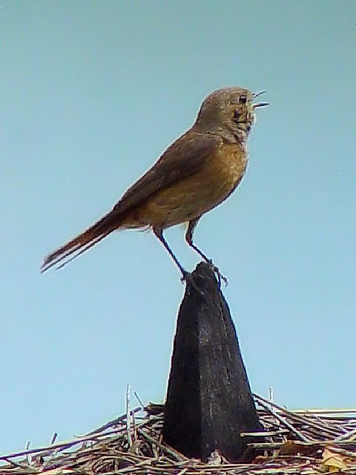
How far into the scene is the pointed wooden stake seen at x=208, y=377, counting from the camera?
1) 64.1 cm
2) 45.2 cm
1) 64.1 cm
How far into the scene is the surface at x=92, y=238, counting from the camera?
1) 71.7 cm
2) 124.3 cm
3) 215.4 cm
1) 71.7 cm
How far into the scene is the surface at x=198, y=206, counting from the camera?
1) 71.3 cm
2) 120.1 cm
1) 71.3 cm
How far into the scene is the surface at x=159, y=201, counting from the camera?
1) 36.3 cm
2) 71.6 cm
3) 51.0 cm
2) 71.6 cm
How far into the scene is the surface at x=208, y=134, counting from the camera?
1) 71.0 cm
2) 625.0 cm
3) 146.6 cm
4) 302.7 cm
1) 71.0 cm
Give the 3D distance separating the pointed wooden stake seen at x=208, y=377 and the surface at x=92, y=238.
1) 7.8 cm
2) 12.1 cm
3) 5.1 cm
2) 12.1 cm
